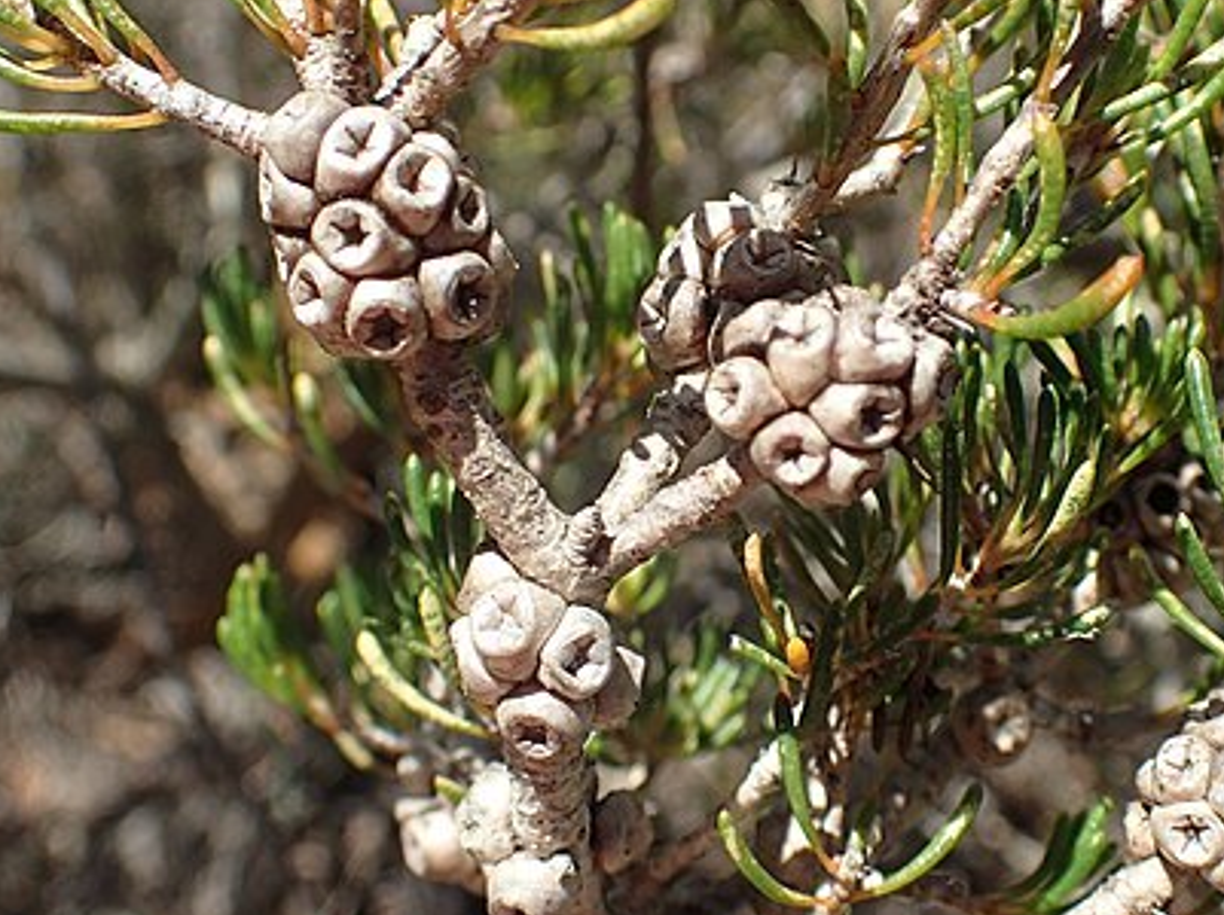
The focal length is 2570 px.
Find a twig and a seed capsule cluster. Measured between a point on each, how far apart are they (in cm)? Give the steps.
Twig: at (892, 53), depth ~ 10.9 cm
Seed capsule cluster: at (380, 230), depth ~ 10.2 cm
Difference in the image plane ~ 2.2 cm
Depth difference = 10.9 - 10.2 = 0.7 cm
Total distance = sqrt(difference in the image plane**2 + depth difference**2) = sqrt(2.2**2 + 0.7**2) = 2.3 cm
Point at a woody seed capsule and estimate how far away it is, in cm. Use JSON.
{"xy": [361, 239], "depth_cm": 10.2}
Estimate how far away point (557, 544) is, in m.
0.111
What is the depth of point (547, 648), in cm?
10.9
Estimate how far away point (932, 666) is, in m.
0.129
